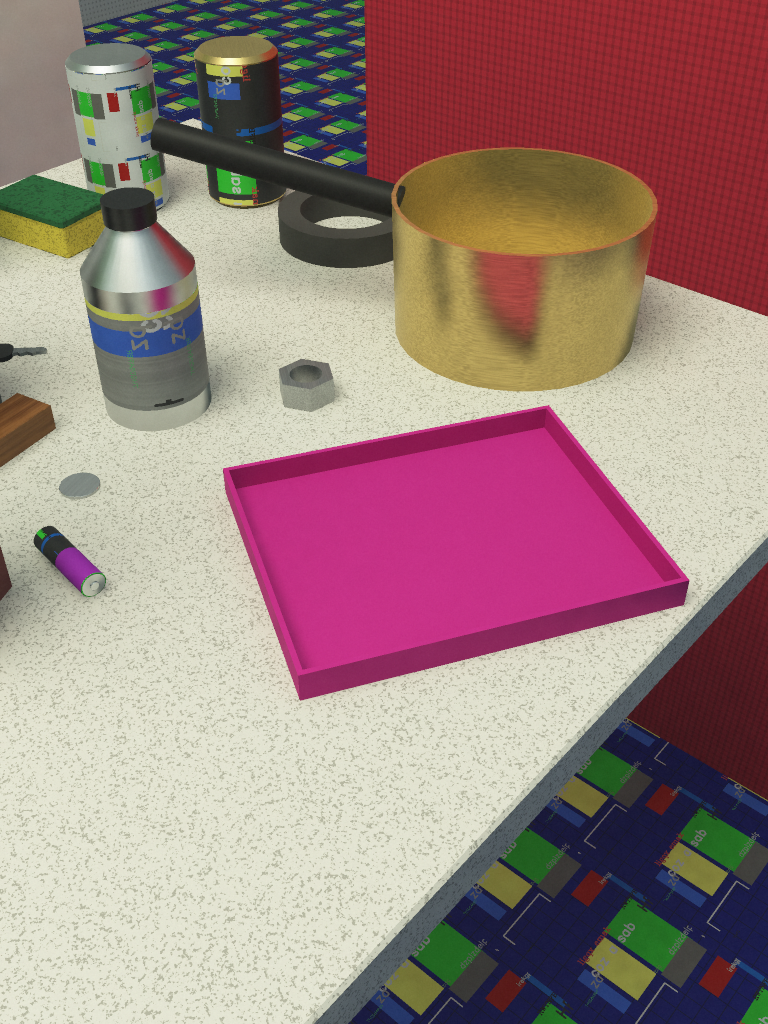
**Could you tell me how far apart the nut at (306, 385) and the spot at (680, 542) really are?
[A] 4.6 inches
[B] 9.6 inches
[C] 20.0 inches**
[B]

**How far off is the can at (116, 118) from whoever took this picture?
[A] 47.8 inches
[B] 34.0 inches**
[B]

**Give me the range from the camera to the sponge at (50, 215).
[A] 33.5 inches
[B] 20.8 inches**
[A]

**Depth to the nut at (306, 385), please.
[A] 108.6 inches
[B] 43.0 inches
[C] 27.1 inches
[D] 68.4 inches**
[C]

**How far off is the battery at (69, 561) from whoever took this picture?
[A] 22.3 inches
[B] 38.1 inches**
[A]

